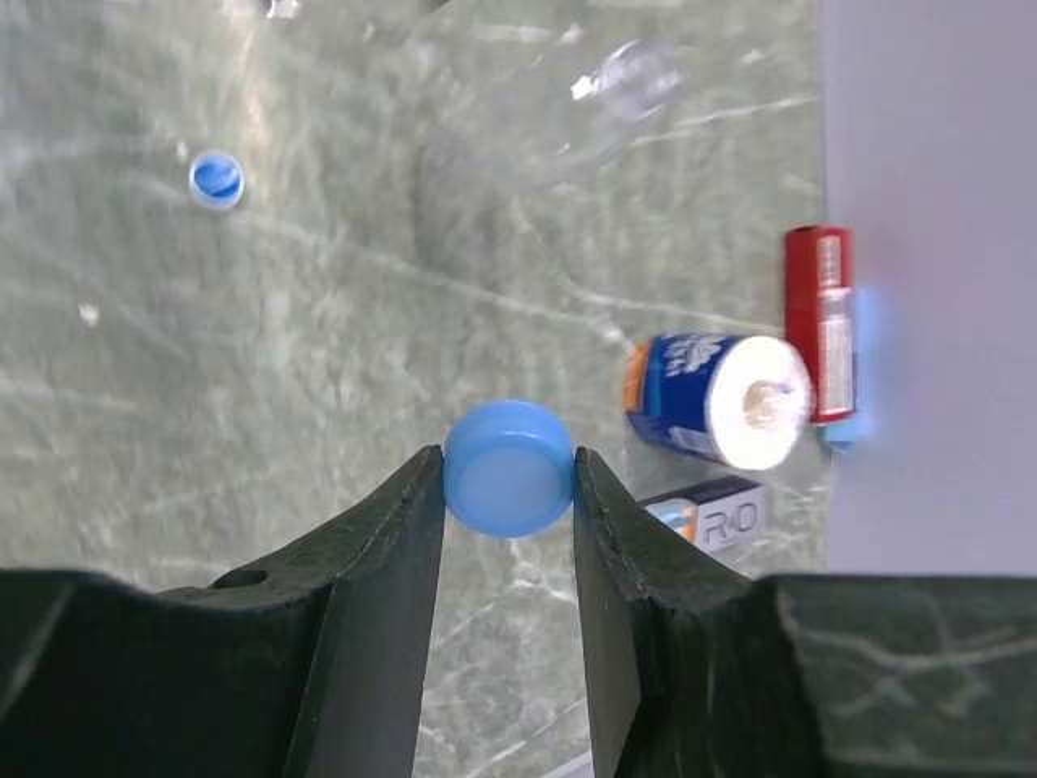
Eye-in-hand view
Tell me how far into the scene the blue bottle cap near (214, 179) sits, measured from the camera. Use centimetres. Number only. 37.3
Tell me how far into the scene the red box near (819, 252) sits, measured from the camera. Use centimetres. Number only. 59.2
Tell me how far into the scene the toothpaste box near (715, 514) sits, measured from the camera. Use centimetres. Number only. 55.7
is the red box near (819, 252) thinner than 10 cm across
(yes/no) Yes.
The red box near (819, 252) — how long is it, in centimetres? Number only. 18.7
